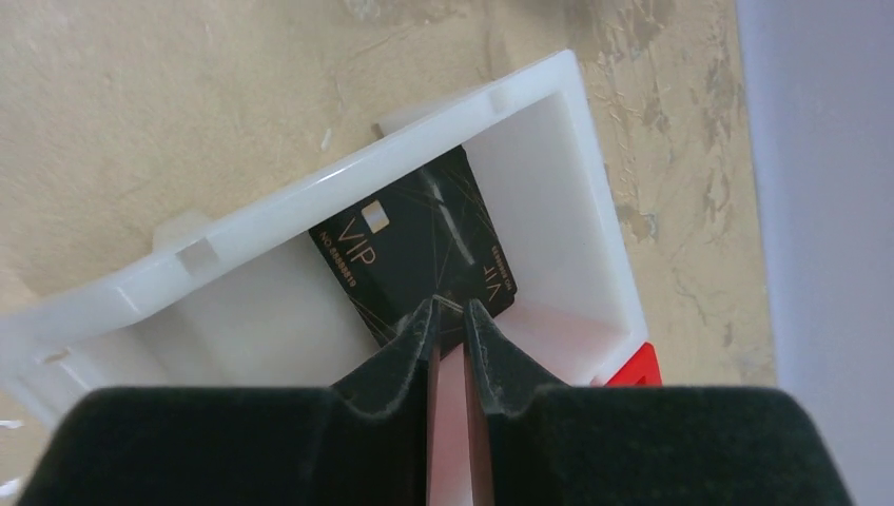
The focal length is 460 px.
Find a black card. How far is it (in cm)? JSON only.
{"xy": [408, 245], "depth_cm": 19.3}
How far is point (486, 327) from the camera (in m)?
0.114
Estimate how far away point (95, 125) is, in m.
0.143
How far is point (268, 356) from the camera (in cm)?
18.1
